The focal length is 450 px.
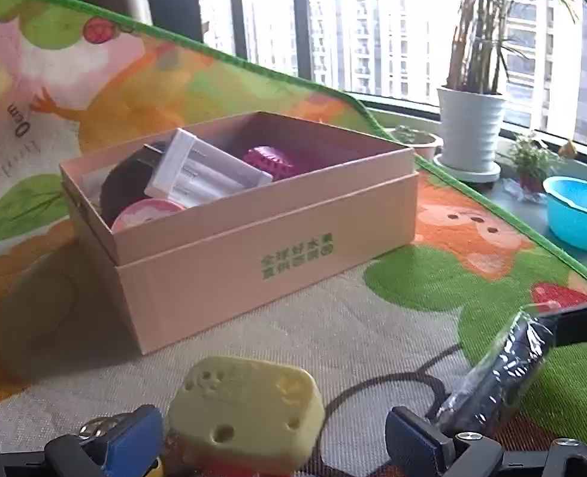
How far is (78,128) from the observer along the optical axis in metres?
0.50

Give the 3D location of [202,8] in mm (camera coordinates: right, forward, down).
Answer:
(-253, 1169, -683)

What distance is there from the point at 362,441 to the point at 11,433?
16.1 cm

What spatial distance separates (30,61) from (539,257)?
1.917ft

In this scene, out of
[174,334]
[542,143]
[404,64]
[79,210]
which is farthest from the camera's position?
[404,64]

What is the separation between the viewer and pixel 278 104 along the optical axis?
56.4 centimetres

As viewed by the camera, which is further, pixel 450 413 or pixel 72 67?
pixel 72 67

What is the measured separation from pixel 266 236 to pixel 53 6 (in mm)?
486

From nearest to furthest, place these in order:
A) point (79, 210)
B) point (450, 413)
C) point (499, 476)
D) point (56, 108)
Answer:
point (499, 476)
point (450, 413)
point (79, 210)
point (56, 108)

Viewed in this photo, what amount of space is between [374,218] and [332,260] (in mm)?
39

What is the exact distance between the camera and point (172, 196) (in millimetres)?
282

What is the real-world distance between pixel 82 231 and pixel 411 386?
9.07 inches

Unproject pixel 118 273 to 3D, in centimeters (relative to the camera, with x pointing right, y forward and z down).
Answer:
(-7.8, 19.1, 1.4)

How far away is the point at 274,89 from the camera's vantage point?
570 millimetres

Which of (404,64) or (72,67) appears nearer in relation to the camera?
(72,67)

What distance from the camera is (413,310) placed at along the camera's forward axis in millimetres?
239

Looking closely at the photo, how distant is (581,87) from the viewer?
5.625 feet

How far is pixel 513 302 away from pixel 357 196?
0.11 meters

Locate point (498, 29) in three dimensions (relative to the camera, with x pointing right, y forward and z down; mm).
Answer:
(858, 1602, -910)

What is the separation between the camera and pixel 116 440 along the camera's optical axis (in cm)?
9.8

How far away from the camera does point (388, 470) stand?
0.15 metres

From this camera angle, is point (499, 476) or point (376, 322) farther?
point (376, 322)

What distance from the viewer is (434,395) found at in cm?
18.2
